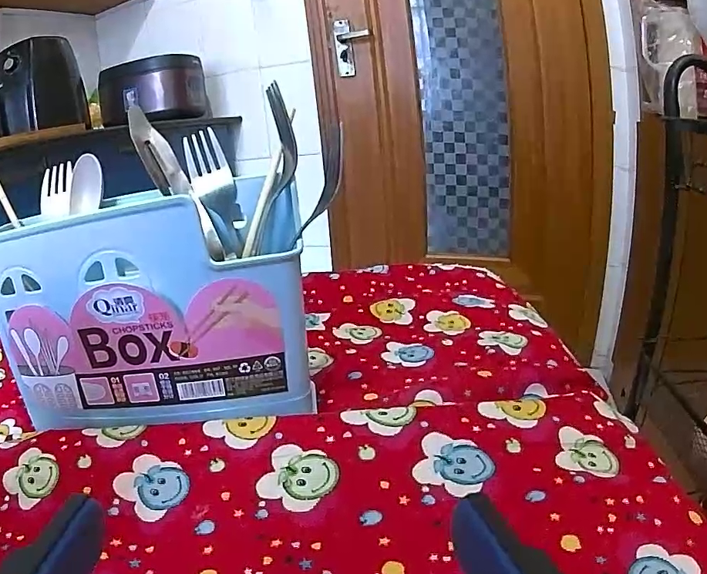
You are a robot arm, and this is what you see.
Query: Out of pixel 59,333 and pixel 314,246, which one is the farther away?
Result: Pixel 314,246.
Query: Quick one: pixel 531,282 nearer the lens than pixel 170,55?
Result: No.
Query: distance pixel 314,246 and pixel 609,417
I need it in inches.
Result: 52.3 inches.
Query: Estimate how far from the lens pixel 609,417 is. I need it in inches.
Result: 9.4 inches.
